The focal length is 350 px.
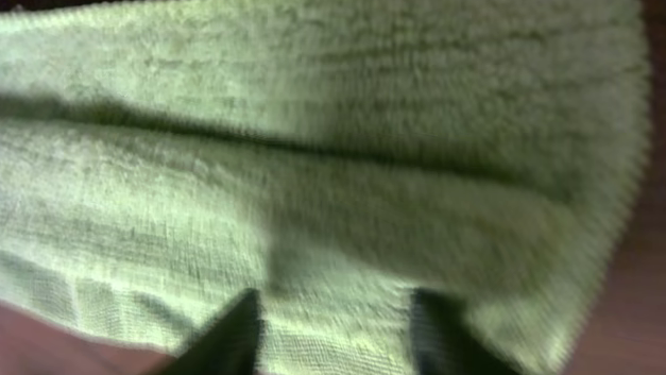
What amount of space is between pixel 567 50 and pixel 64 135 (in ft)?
0.479

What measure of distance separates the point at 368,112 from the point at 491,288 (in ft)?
0.173

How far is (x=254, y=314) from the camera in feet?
0.285

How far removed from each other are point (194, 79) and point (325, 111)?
0.127 feet

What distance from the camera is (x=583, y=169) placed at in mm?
68

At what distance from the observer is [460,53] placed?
6.8 centimetres

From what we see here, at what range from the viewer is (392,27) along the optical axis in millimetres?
70

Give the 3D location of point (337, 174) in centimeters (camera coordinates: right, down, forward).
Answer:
(0.1, -0.3, 8.8)

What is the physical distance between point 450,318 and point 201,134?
0.266 feet

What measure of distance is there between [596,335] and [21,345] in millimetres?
359

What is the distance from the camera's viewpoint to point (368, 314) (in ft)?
0.340

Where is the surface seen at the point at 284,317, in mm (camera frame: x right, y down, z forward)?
(-16, 43, 114)

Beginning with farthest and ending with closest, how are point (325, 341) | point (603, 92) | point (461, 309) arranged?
point (325, 341), point (461, 309), point (603, 92)

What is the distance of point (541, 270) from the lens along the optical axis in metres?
0.079

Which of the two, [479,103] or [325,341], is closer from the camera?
[479,103]

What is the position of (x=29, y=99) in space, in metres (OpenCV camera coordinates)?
(-0.105, -0.030, 0.117)

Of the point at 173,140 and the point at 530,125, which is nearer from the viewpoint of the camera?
the point at 530,125

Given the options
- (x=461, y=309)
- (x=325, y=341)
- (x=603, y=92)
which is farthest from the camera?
(x=325, y=341)

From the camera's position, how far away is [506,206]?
7.6 centimetres

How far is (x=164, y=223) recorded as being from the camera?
0.118 meters

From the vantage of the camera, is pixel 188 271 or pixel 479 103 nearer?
pixel 479 103

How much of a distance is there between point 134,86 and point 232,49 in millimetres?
38

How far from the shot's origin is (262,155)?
9.5 centimetres
